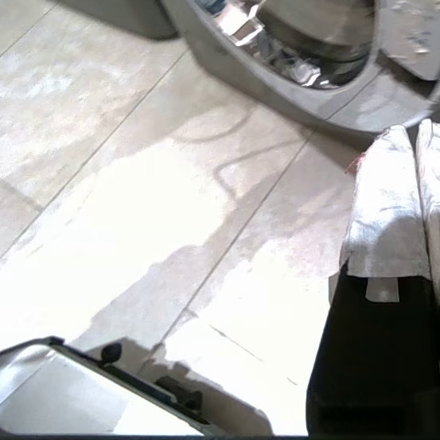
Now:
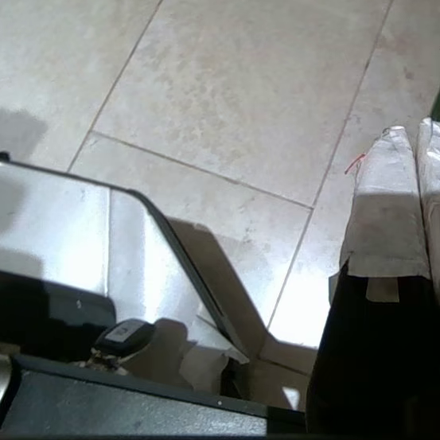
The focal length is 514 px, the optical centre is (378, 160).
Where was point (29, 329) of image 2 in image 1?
out of view
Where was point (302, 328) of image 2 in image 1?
out of view
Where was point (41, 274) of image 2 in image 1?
out of view
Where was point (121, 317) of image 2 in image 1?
out of view
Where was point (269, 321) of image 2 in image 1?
out of view
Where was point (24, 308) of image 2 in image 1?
out of view
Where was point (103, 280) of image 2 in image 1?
out of view
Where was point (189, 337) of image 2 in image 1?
out of view
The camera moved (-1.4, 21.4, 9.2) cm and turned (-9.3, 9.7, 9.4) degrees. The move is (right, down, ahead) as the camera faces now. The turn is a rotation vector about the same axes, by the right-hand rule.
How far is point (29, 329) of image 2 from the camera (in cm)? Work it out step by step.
Same point in image 1: out of view, so can't triangulate
Depth by eye ≈ 41.7 cm
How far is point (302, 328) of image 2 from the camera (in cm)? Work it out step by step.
Same point in image 1: out of view, so can't triangulate
Depth by eye ≈ 67.5 cm
